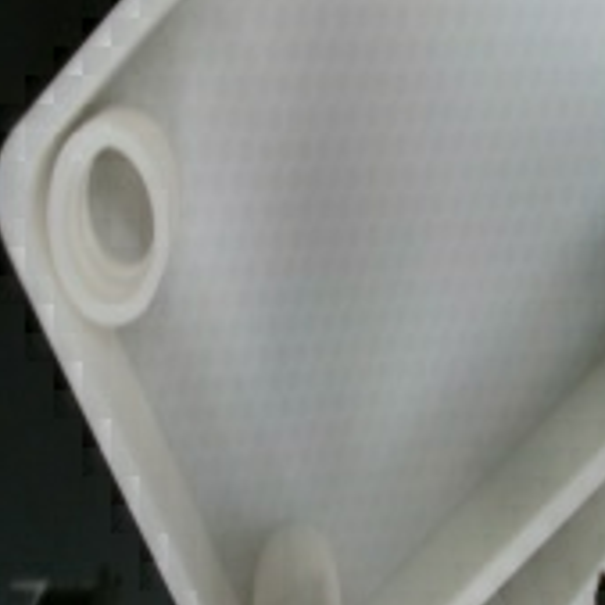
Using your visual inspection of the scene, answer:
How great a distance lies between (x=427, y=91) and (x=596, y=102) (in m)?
0.059

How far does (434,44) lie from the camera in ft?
0.616

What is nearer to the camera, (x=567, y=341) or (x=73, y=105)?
(x=73, y=105)

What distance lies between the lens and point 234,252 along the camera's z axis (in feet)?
0.640

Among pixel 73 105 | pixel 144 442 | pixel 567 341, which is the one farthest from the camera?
pixel 567 341

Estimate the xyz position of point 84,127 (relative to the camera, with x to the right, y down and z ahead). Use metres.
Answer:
(-0.063, -0.028, 0.166)

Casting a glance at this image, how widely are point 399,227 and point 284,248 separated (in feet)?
0.132

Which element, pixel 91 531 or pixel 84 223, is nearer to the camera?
pixel 84 223

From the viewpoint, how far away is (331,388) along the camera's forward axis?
0.206 meters

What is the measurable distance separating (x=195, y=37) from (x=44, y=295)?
6.4cm

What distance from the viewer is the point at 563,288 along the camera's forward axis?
0.671 ft

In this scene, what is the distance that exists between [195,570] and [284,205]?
7.5 centimetres

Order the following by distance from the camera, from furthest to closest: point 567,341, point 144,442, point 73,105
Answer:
1. point 567,341
2. point 144,442
3. point 73,105

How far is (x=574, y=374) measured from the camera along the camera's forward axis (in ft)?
0.688

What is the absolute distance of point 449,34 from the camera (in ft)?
0.615

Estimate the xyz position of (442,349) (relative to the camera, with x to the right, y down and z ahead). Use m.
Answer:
(0.051, 0.010, 0.206)

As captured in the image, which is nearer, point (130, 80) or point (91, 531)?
point (130, 80)

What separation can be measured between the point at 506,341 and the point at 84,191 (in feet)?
0.488

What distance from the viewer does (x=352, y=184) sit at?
19.4cm

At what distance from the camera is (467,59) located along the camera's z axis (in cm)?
18.9

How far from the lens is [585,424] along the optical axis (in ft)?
0.655

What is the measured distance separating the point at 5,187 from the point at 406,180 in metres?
0.124

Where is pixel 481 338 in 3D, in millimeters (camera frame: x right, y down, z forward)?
(66, 7, 206)
